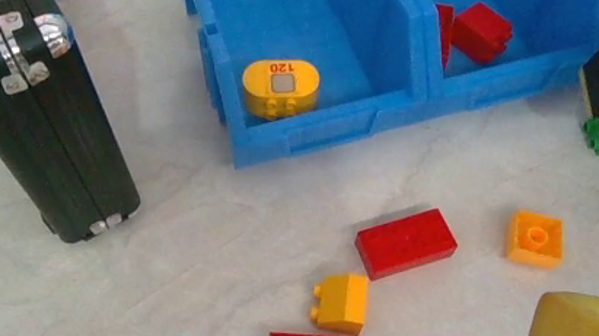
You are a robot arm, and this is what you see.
**Question:** If I flick the black case near (10, 69) sideways toward whichever left-or-right border of the image is closest, does it go right or left?
**Answer:** Left

**Question:** If the robot's leftward approach in the camera view was meant to end in line with the yellow brick near (341, 294), which error did it make, stopped short or overshot?
**Answer:** Overshot

**Question:** Which side edge, right or left, could the black case near (10, 69) reach only after the longer sideways trip?
**Answer:** Right

